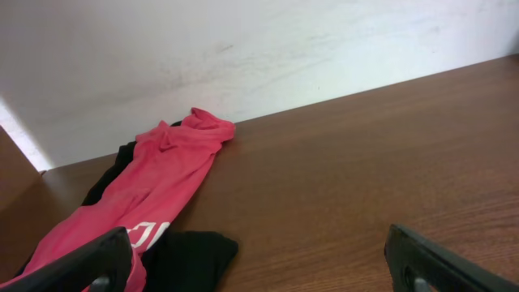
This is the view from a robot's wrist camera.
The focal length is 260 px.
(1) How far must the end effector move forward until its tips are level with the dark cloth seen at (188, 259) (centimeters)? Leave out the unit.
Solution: 13.5
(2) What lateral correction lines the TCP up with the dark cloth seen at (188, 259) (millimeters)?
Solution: left: 79
